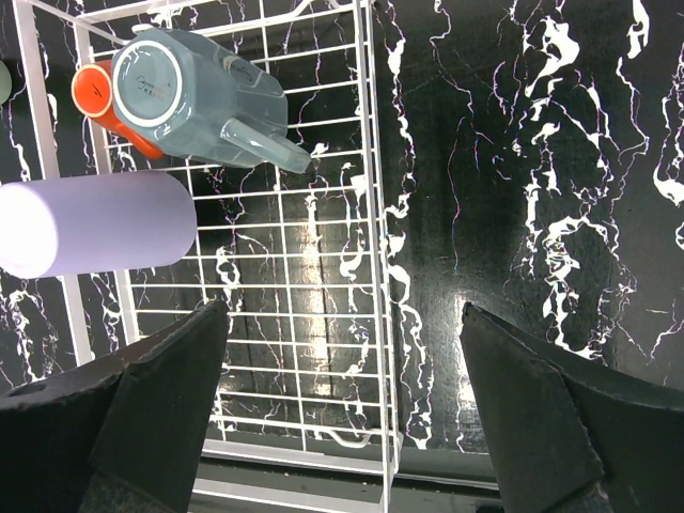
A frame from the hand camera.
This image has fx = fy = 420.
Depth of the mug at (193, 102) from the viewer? 237 mm
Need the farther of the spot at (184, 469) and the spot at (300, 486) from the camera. The spot at (300, 486)
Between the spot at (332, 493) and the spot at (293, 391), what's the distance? 116 mm
